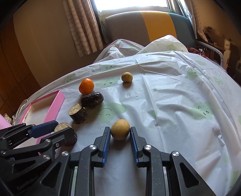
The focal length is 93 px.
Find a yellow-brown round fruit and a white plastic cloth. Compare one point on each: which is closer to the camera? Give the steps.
Yellow-brown round fruit: at (120, 131), depth: about 11.0 cm
White plastic cloth: at (173, 93), depth: about 15.6 cm
Compare the depths: 11.0 < 15.6
Answer: yellow-brown round fruit
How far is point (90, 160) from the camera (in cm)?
6.2
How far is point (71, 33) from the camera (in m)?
0.680
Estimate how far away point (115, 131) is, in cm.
11.2
